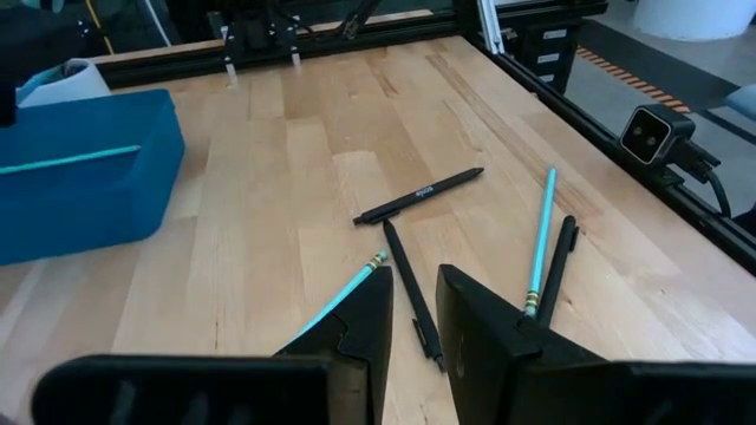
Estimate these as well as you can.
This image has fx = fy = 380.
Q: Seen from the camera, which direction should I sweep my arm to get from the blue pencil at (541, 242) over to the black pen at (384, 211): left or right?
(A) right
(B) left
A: B
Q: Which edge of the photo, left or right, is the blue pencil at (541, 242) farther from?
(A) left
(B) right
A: A
